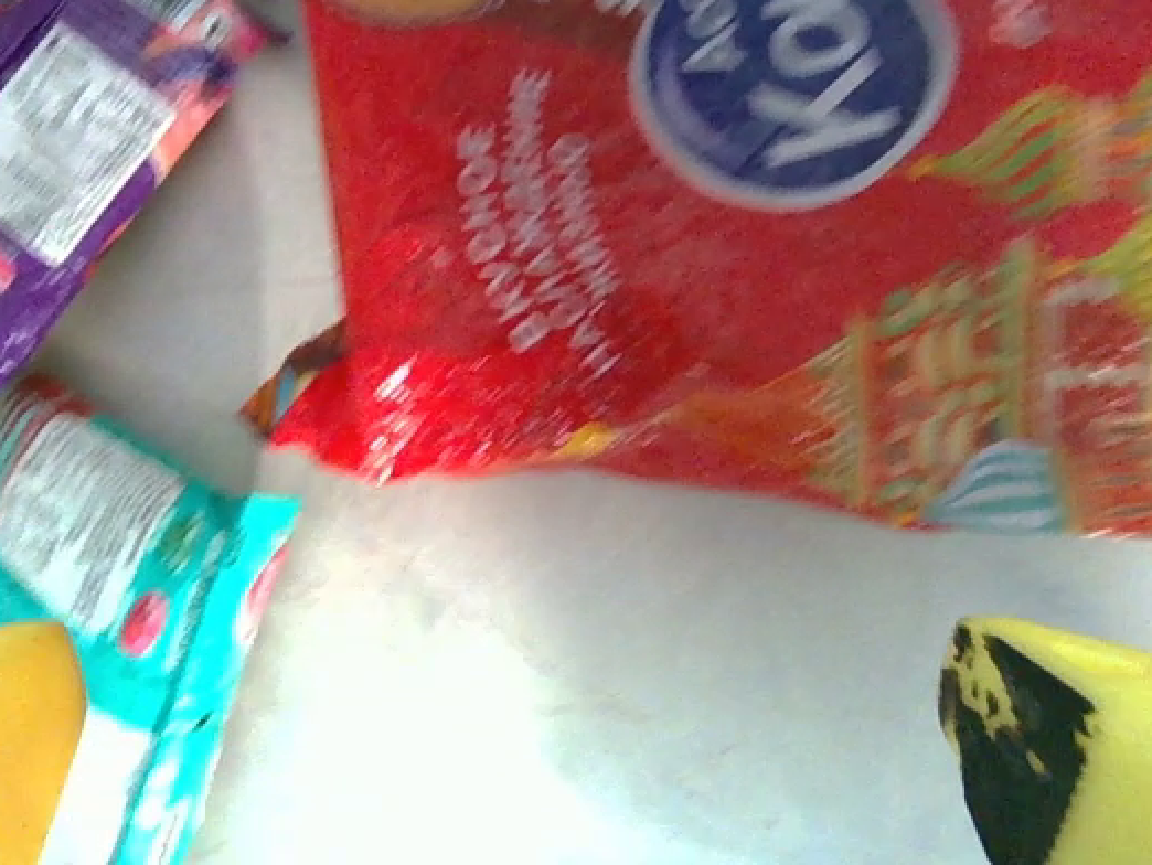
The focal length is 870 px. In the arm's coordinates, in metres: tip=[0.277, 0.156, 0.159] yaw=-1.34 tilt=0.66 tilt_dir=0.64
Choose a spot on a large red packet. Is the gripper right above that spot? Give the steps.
Large red packet: pixel (727, 137)
Spot straight below the gripper: (667, 541)
Gap right in the picture ≈ 0.022 m
Gap up in the picture ≈ 0.087 m
Picture right, in the arm's axes = (cos(yaw), sin(yaw)) = (cos(-1.34), sin(-1.34)) = (0.229, -0.973)
Picture up, in the arm's axes = (-sin(yaw), cos(yaw)) = (0.973, 0.229)
Move = gap right · picture right + gap up · picture up = 0.022 · (0.229, -0.973) + 0.087 · (0.973, 0.229) = (0.090, -0.001) m
New position = tip + move = (0.277, 0.156) + (0.090, -0.001) = (0.367, 0.155) m
Distance to move = √(0.090² + (-0.001)²) = 0.090 m
Lined up (within 0.02 m)? 0.090 ≥ 0.02, so no
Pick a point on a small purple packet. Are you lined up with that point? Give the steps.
Small purple packet: pixel (9, 137)
Spot straight below the gripper: (667, 541)
Gap right in the picture ≈ -0.191 m
Gap up in the picture ≈ 0.122 m
Picture right, in the arm's axes = (cos(yaw), sin(yaw)) = (cos(-1.34), sin(-1.34)) = (0.229, -0.973)
Picture up, in the arm's axes = (-sin(yaw), cos(yaw)) = (0.973, 0.229)
Move = gap right · picture right + gap up · picture up = -0.191 · (0.229, -0.973) + 0.122 · (0.973, 0.229) = (0.075, 0.214) m
New position = tip + move = (0.277, 0.156) + (0.075, 0.214) = (0.352, 0.370) m
Distance to move = √(0.075² + 0.214²) = 0.227 m
Lined up (within 0.02 m)? 0.227 ≥ 0.02, so no
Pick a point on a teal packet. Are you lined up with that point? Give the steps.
Teal packet: pixel (87, 513)
Spot straight below the gripper: (667, 541)
Gap right in the picture ≈ -0.161 m
Gap up in the picture ≈ 0.008 m
Picture right, in the arm's axes = (cos(yaw), sin(yaw)) = (cos(-1.34), sin(-1.34)) = (0.229, -0.973)
Picture up, in the arm's axes = (-sin(yaw), cos(yaw)) = (0.973, 0.229)
Move = gap right · picture right + gap up · picture up = -0.161 · (0.229, -0.973) + 0.008 · (0.973, 0.229) = (-0.029, 0.158) m
New position = tip + move = (0.277, 0.156) + (-0.029, 0.158) = (0.248, 0.314) m
Distance to move = √((-0.029)² + 0.158²) = 0.161 m
Lined up (within 0.02 m)? 0.161 ≥ 0.02, so no
